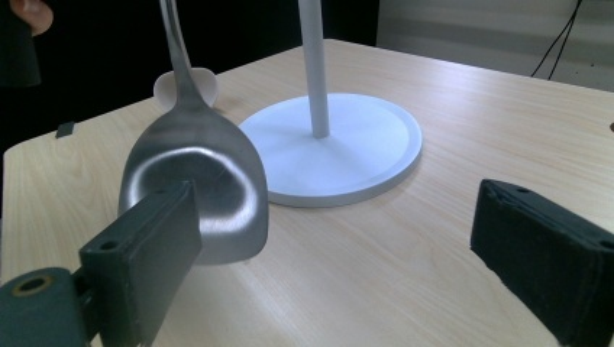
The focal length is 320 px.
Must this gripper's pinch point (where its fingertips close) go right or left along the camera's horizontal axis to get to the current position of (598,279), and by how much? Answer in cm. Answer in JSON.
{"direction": "right", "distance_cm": 4.6}

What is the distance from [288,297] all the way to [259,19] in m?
0.931

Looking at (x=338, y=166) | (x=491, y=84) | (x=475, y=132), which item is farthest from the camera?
(x=491, y=84)

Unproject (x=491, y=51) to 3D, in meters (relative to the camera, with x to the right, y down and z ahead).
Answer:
(0.758, -0.499, 1.280)

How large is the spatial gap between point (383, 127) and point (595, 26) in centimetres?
120.6

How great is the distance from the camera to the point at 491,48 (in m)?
1.275

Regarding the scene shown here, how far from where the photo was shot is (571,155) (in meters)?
0.287

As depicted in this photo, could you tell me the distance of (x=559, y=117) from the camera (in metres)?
0.339

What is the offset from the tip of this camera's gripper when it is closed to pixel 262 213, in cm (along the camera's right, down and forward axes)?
(-3.1, 1.4, 5.0)

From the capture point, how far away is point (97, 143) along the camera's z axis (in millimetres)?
408

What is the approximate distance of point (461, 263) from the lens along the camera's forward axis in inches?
8.22

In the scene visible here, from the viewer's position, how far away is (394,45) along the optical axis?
1571mm

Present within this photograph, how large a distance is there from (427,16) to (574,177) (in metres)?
1.371

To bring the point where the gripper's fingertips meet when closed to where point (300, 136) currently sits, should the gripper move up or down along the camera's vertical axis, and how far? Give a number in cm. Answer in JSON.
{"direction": "up", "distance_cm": 4.6}

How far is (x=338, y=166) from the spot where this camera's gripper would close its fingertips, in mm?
181

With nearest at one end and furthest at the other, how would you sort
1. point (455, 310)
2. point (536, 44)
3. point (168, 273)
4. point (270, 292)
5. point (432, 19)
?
point (168, 273) → point (455, 310) → point (270, 292) → point (536, 44) → point (432, 19)

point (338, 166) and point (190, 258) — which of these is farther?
point (338, 166)

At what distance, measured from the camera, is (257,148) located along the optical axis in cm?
33.4

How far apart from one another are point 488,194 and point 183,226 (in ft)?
0.272

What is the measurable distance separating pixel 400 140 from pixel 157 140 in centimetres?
23.4

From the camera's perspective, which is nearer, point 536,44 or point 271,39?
point 271,39

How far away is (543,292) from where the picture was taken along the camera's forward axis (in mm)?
70

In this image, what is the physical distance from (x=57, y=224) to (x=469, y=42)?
4.958 ft

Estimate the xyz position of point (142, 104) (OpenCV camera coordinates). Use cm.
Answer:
(-26.0, -10.8, 49.7)

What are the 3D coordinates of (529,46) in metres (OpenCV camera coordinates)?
(0.844, -0.479, 1.183)

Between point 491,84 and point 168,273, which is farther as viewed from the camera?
point 491,84

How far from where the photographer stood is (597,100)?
1.177ft
